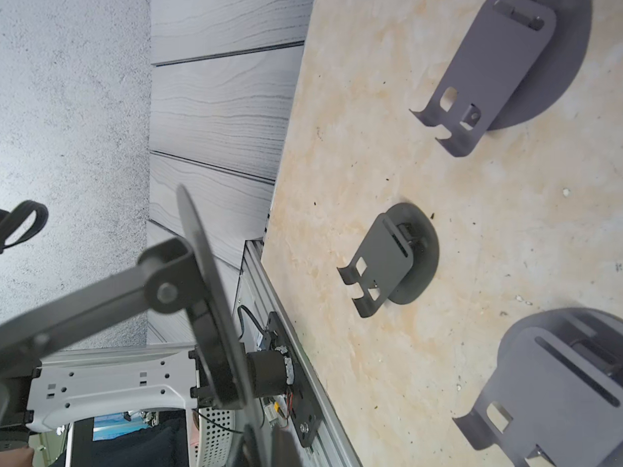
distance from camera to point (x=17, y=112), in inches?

17.8 inches

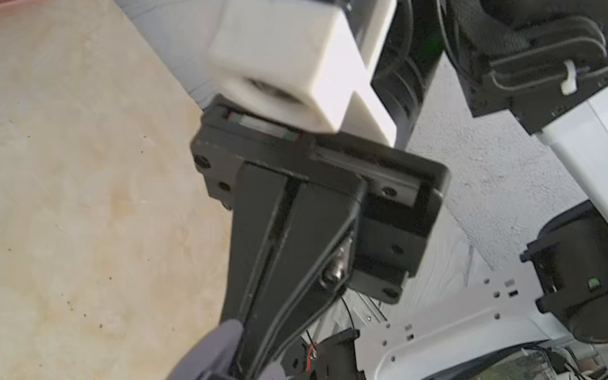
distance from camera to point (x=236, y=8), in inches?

4.3 inches

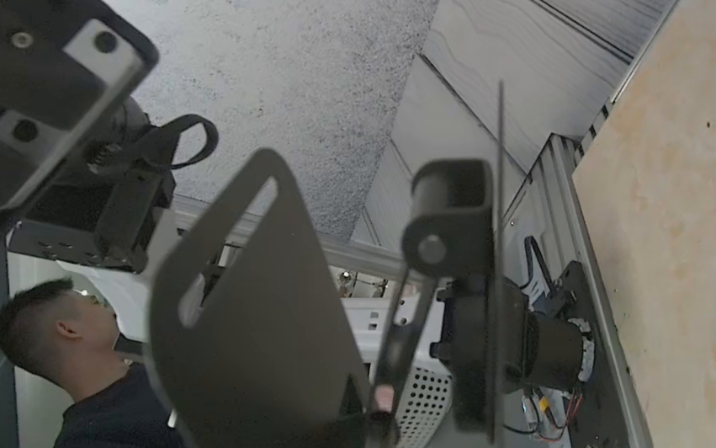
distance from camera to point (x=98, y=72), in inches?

8.8 inches

